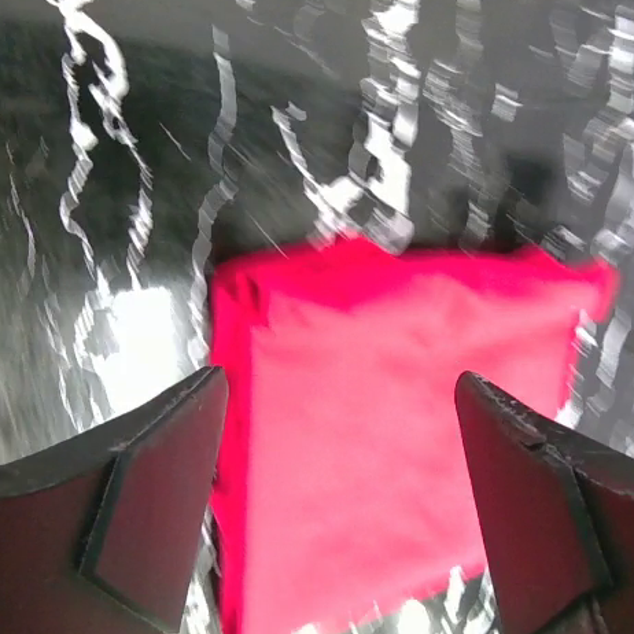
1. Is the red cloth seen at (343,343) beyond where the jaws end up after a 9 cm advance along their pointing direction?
No.
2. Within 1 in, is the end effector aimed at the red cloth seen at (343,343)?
No.
